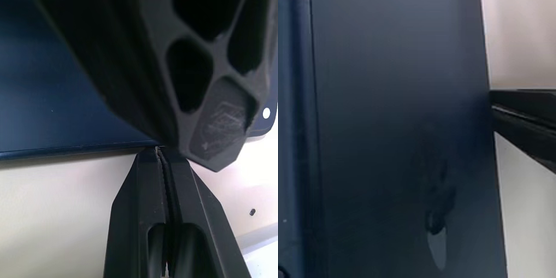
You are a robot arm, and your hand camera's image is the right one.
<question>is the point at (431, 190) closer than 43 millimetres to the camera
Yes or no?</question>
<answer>No.</answer>
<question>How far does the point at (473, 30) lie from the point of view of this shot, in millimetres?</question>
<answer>124 millimetres.</answer>
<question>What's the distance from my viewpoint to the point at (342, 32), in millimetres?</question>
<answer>72 millimetres.</answer>
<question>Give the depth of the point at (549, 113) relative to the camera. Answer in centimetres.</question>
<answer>12.1 centimetres.</answer>
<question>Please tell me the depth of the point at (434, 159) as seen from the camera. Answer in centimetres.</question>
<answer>9.8 centimetres.</answer>
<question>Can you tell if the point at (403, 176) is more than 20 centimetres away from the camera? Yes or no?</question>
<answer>No.</answer>
